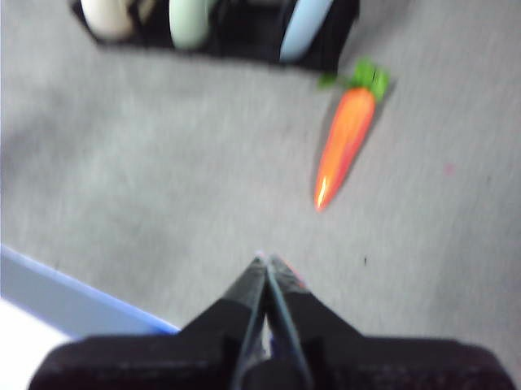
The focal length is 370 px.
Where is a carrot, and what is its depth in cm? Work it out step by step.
Pixel: (368, 84)
Opposite edges: (315, 203), (375, 66)
Size in pixels = √((375 - 315)² + (203 - 66)²) = 150 px
Actual size ≈ 17.1 cm
Distance = focal length × actual size / size in pixels = 370 × 17.1 / 150 = 42.2 cm
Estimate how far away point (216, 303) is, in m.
0.09
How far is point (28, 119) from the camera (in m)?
0.55
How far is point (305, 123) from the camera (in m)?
0.44
